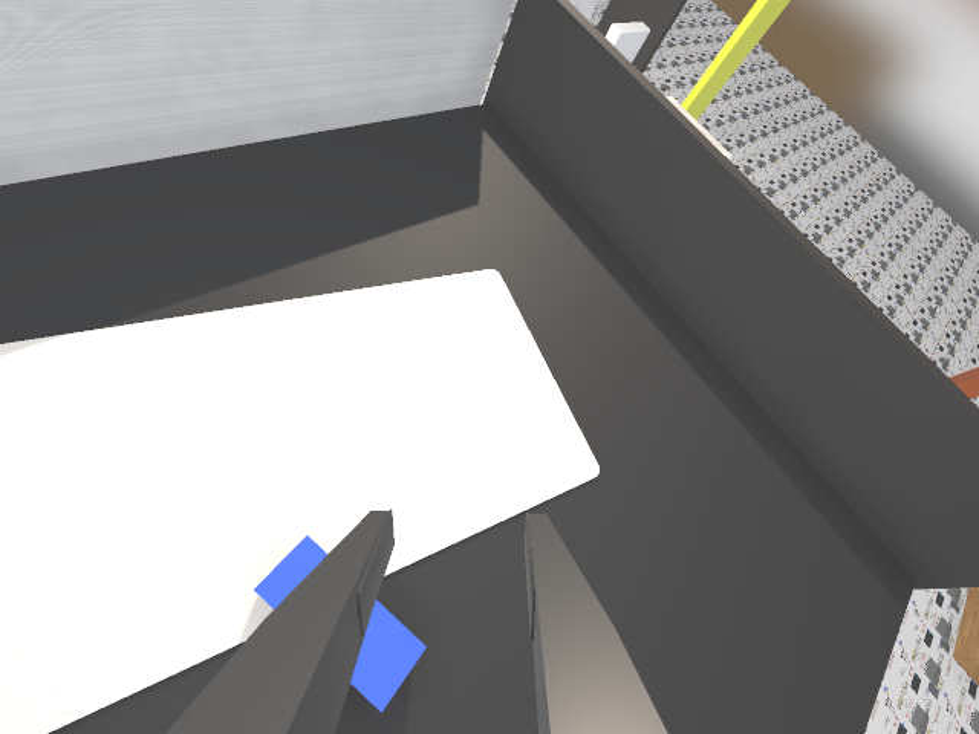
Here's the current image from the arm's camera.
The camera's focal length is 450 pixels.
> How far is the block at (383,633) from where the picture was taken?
~30.5 cm
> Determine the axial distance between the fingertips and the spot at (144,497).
~18.2 cm
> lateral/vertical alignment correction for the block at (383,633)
left: 6.9 cm / down: 19.5 cm
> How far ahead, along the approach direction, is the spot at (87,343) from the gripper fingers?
~24.7 cm
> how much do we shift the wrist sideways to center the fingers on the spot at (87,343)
left: 32.3 cm
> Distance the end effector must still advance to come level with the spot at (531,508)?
~27.2 cm
